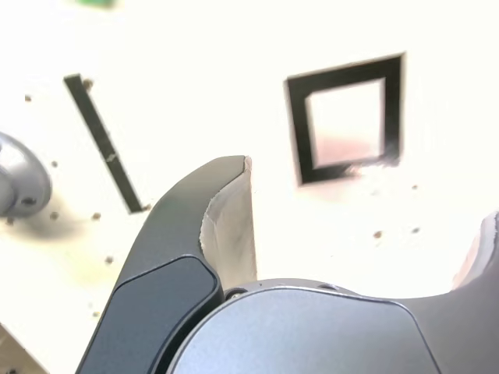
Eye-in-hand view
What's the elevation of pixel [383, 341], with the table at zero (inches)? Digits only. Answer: 9.3
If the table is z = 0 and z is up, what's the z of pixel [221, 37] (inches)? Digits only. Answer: 0.0
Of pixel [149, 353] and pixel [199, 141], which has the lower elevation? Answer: pixel [199, 141]
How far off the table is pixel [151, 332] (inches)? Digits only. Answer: 9.1
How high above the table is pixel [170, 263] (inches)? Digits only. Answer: 8.5
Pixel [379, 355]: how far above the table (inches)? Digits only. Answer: 9.4
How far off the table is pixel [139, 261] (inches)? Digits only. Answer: 8.5
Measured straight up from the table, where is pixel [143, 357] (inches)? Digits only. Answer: 9.3
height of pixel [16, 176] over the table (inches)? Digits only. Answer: 0.7
